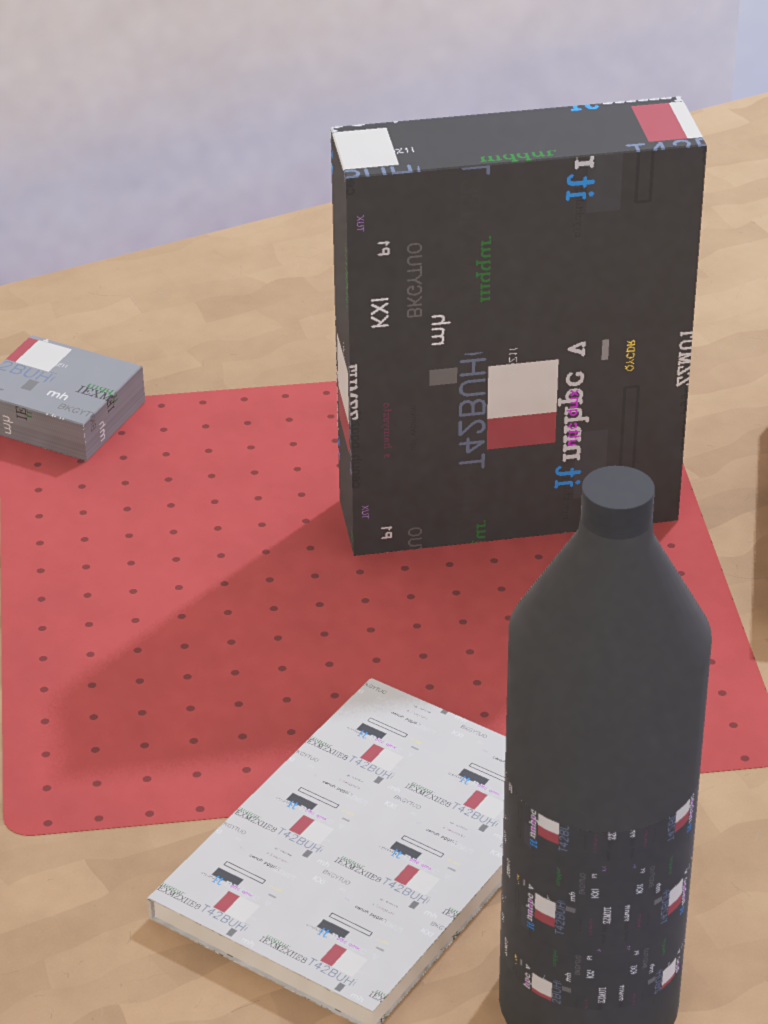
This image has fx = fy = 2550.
[INFO] distance camera to the bottle at (601, 771) (meters): 1.10
[INFO] the book at (352, 856) z-depth (meters): 1.30
[INFO] the spot at (657, 389) distance from lens (meters): 1.48
